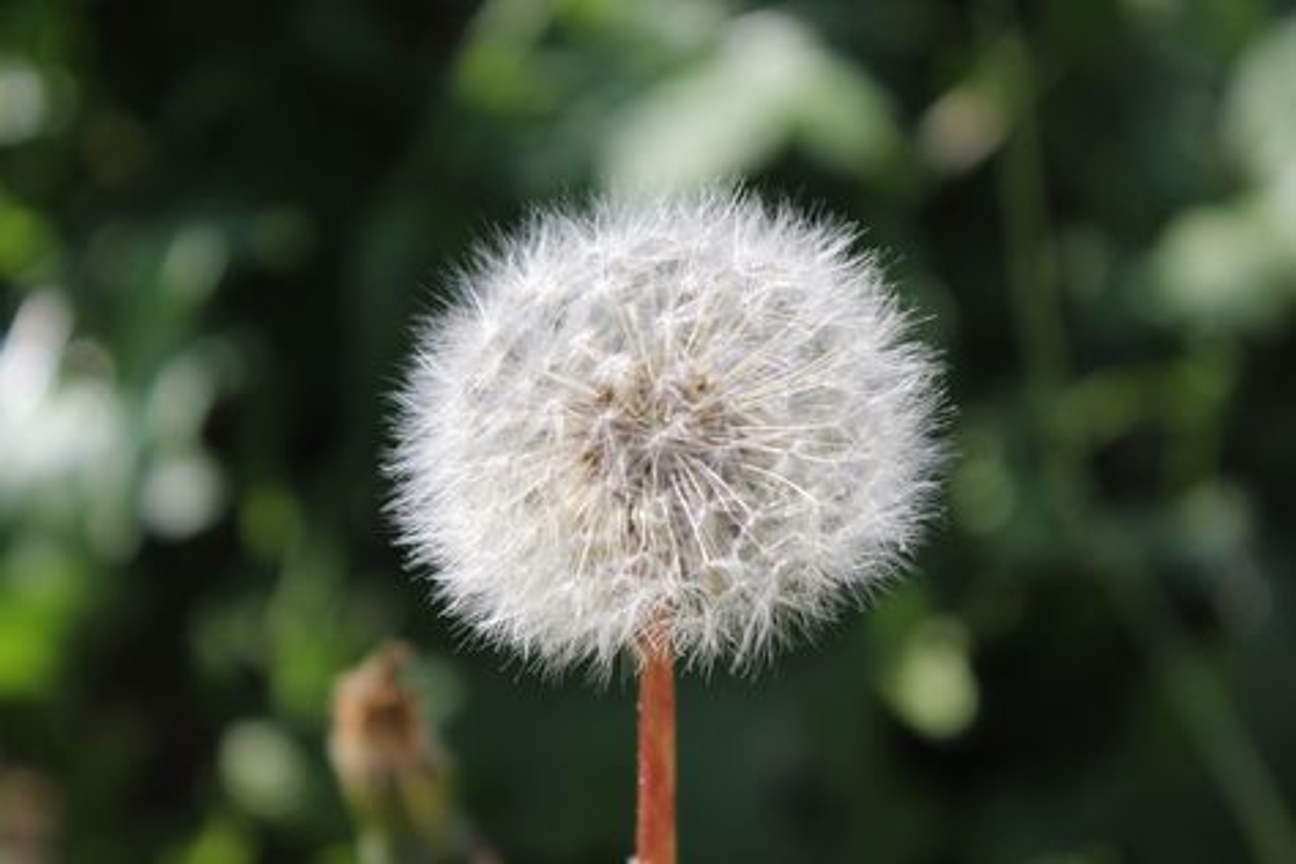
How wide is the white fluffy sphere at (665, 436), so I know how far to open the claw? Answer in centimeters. 4.4 centimeters
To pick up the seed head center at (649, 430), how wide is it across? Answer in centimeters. 1.2 centimeters
